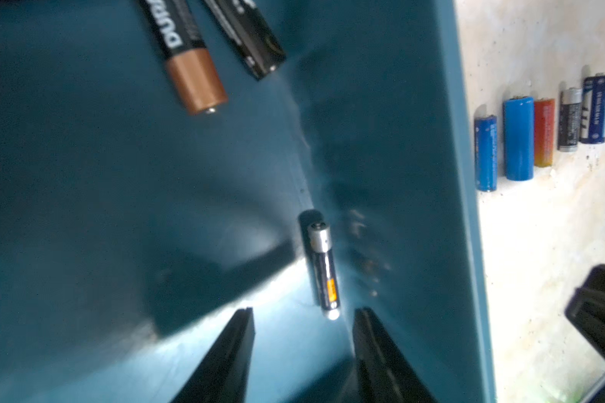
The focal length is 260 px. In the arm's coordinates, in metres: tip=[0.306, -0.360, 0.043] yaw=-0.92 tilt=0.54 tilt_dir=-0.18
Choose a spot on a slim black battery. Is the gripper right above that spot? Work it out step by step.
Slim black battery: at (324, 266)
Where the gripper would land: (289, 288)
Offset right in the picture ≈ 0.014 m
Offset up in the picture ≈ 0.009 m
Picture right, in the arm's axes = (cos(yaw), sin(yaw)) = (cos(-0.92), sin(-0.92)) = (0.606, -0.796)
Picture up, in the arm's axes = (-sin(yaw), cos(yaw)) = (0.796, 0.606)
Move = offset right · picture right + offset up · picture up = 0.014 · (0.606, -0.796) + 0.009 · (0.796, 0.606) = (0.016, -0.006) m
Target = tip + move = (0.306, -0.360) + (0.016, -0.006) = (0.322, -0.366) m
Length of the move = √(0.016² + (-0.006)²) = 0.017 m
Lined up (within 0.02 m)? 0.017 < 0.02, so yes
